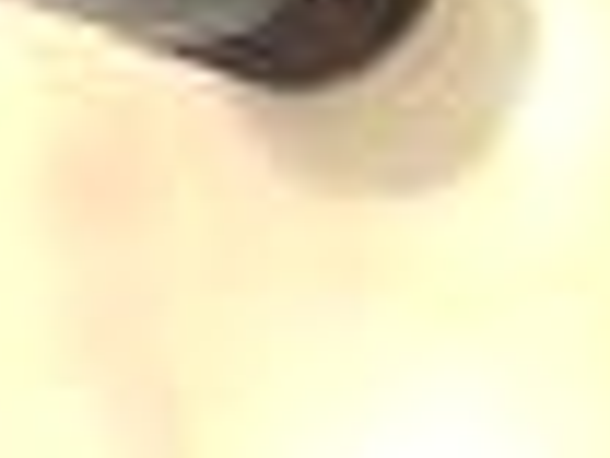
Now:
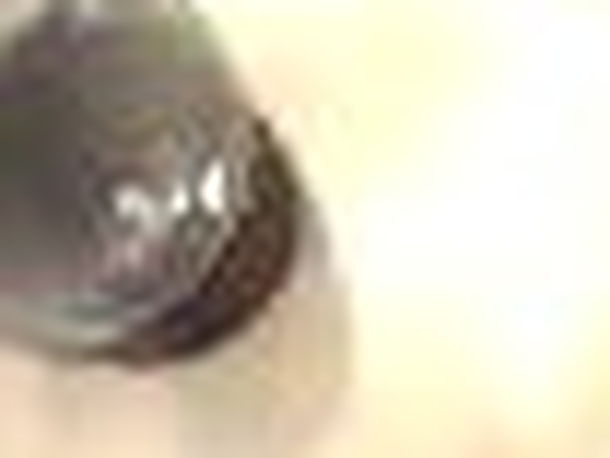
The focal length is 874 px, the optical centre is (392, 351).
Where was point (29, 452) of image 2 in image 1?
[259, 202]
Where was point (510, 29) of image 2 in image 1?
out of view
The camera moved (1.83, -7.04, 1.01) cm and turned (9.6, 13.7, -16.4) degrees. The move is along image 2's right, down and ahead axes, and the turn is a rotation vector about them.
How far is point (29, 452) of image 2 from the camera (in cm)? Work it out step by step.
Same point in image 1: (259, 202)
Lens distortion: too large to triangulate
Depth by eye ≈ 34.0 cm
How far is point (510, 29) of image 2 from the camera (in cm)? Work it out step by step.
Same point in image 1: out of view, so can't triangulate
Depth by eye ≈ 34.2 cm
